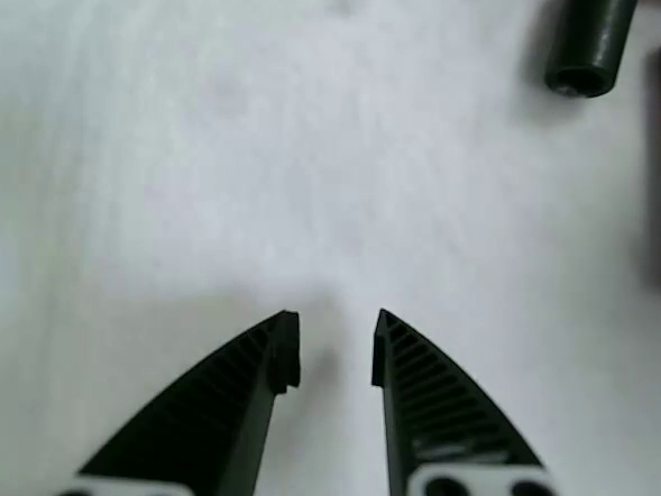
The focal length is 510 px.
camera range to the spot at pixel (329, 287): 142 millimeters
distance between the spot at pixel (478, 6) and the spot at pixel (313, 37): 50 millimeters
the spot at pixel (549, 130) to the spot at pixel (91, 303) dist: 139 millimeters
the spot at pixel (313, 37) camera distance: 154 millimeters
